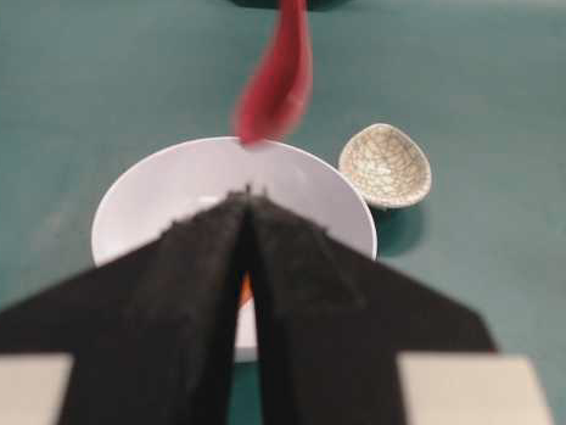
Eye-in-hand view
Measured in 3D, the distance from the bowl at (x=163, y=194) to the spot at (x=166, y=200) is 4 mm.
Between the spot at (x=135, y=118) and the spot at (x=166, y=200), the nearer to the camera turns out to be the spot at (x=166, y=200).
The camera is separated from the bowl at (x=163, y=194) by 508 mm.
